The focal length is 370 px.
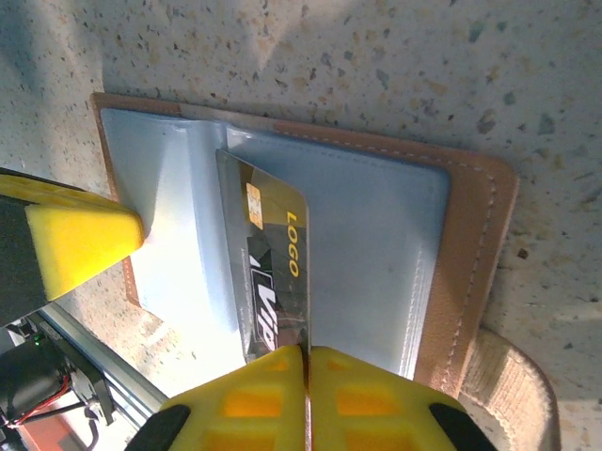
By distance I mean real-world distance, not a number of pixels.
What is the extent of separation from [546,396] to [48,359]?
17.22 inches

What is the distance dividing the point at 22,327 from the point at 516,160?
1.733 ft

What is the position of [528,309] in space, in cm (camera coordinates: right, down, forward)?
(4.8, 1.7, 7.8)

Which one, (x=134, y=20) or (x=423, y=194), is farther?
(x=134, y=20)

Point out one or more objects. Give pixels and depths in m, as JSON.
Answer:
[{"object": "black credit card", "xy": [274, 272], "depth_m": 0.107}]

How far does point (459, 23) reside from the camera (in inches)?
2.63

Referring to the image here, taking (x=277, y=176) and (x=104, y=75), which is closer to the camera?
(x=277, y=176)

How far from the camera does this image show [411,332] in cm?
9.1

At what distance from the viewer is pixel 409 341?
0.303 ft

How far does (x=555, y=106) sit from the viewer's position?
0.06m

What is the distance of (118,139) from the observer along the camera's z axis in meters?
0.14

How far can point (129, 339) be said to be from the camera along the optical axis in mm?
249

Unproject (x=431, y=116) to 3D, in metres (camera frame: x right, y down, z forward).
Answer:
(0.027, -0.023, 0.076)

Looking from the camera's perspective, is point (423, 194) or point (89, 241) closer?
point (423, 194)

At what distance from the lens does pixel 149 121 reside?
12.6cm

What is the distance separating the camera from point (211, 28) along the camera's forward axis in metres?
0.10

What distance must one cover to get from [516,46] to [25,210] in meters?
0.14

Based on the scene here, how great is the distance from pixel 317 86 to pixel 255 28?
2.4 centimetres
